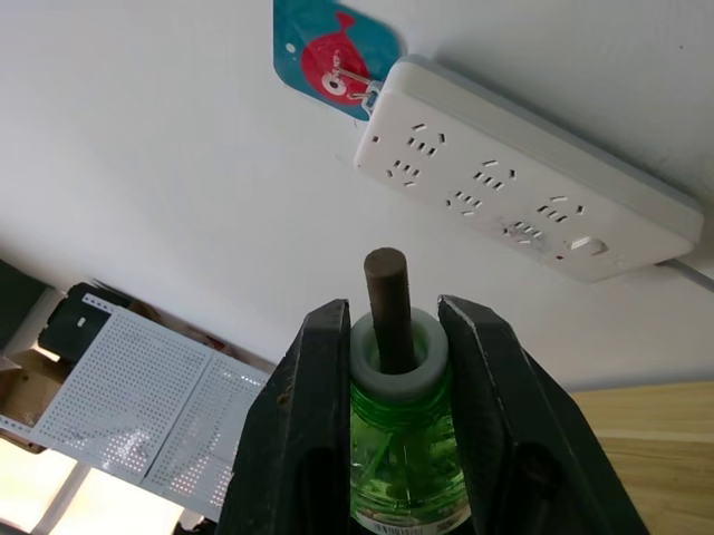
Tell me the distance between the camera and the capless green bottle located at x=405, y=446. I need it in metres. Answer: 0.087 m
Distance from the capless green bottle located at x=405, y=446 to the surface at x=322, y=44 in metres? Answer: 0.220 m
how far apart the surface at x=295, y=142 and the surface at x=567, y=239
I need it in metres. Answer: 0.202 m
Along the viewing direction, how far away is the surface at x=500, y=154 in metres? Answer: 0.216 m
